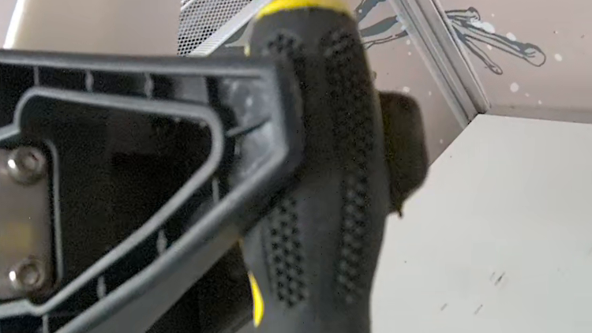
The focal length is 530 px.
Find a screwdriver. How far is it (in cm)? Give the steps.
Position in the image: (312, 247)
Edges: (252, 285), (371, 290)
Size in pixels = sqrt((371 - 252)^2 + (290 - 285)^2) = 119 px
Real size: about 1.8 cm
Distance from the camera = focal length * real size / size in pixels = 530 * 1.8 / 119 = 8.0 cm
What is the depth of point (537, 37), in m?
0.654
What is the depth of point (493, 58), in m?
0.739
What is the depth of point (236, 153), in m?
0.078
